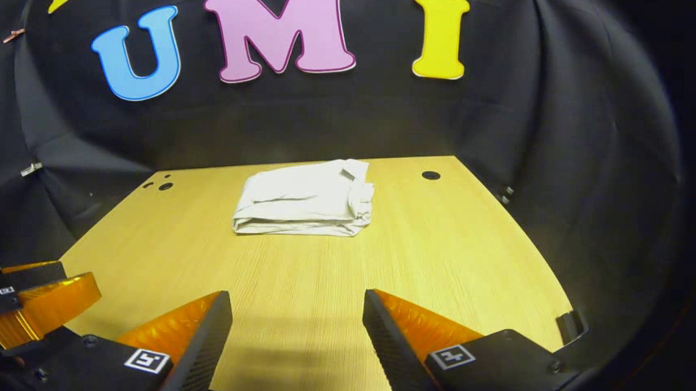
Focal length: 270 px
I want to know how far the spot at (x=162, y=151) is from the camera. ~72.4 centimetres
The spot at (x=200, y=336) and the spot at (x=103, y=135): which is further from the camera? The spot at (x=103, y=135)
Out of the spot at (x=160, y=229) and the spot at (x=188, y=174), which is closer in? The spot at (x=160, y=229)
